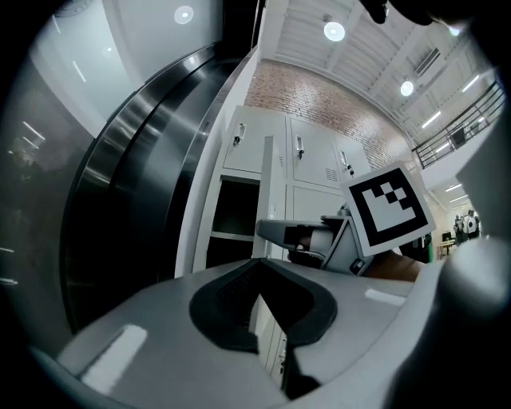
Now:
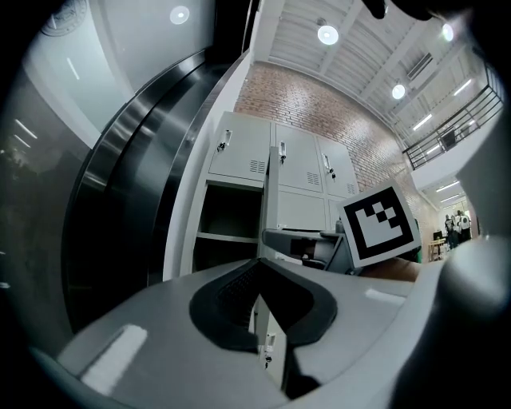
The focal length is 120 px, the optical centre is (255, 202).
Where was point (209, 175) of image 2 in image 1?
[224, 170]
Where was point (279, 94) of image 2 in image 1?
[288, 91]
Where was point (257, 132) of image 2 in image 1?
[272, 126]
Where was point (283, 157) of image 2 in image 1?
[301, 152]
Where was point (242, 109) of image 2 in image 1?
[252, 106]
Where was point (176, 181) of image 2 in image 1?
[190, 177]
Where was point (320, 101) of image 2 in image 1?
[329, 97]
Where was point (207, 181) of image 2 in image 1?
[222, 176]
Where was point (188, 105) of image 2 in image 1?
[201, 97]
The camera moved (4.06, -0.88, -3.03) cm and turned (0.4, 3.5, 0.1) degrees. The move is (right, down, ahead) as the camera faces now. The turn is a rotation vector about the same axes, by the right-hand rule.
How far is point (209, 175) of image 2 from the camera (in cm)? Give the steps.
Same point in image 1: (224, 170)
Lens distortion: small
Without the rotation = (224, 170) rotated by (-0.4, -3.5, -0.1) degrees = (216, 170)
Parallax in x = 216 - 209 = 7 px, too small to triangulate
Depth by eye ~ 47.6 cm
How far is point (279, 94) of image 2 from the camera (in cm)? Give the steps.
Same point in image 1: (288, 91)
Lens distortion: too large to triangulate
Depth by eye ~ 150.1 cm
